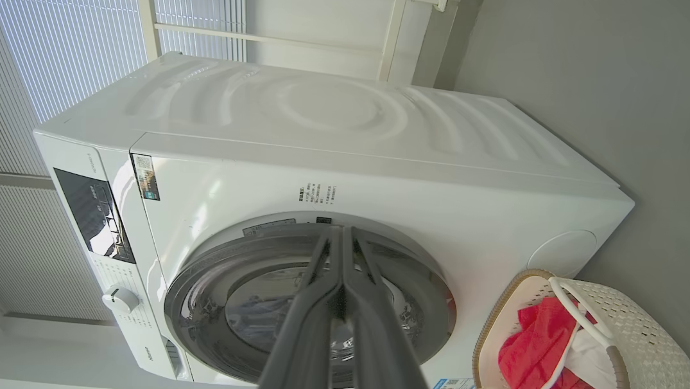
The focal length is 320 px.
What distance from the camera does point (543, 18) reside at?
2.241 feet

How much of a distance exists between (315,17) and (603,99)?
917mm

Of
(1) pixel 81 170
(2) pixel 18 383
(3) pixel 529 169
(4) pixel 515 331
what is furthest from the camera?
(2) pixel 18 383

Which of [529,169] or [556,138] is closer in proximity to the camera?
[529,169]

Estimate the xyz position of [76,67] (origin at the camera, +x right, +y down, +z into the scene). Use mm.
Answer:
(-1095, -519, 1192)

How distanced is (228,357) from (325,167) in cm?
44.1

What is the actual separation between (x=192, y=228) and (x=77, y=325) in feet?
8.646

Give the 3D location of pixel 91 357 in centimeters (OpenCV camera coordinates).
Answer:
(-173.0, 111.3, 205.4)

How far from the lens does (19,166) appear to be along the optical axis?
1440 mm

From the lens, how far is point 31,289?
1928 millimetres

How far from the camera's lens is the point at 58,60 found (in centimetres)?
117.2

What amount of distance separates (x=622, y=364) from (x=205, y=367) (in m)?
0.705

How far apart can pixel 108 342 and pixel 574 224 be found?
9.220 feet

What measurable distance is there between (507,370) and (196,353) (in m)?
0.533

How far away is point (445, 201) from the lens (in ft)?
1.399

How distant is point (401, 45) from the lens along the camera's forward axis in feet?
3.864

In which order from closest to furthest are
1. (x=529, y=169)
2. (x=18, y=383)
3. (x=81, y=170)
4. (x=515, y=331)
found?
(x=81, y=170) → (x=529, y=169) → (x=515, y=331) → (x=18, y=383)

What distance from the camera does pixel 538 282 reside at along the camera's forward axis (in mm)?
504

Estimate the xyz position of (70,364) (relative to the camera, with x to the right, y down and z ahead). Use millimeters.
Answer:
(-1845, 1144, 2002)

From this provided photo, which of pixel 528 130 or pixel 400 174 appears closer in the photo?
pixel 400 174

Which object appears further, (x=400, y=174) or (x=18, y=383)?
(x=18, y=383)

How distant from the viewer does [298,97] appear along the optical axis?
22.52 inches

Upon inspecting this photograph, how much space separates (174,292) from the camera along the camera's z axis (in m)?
0.451
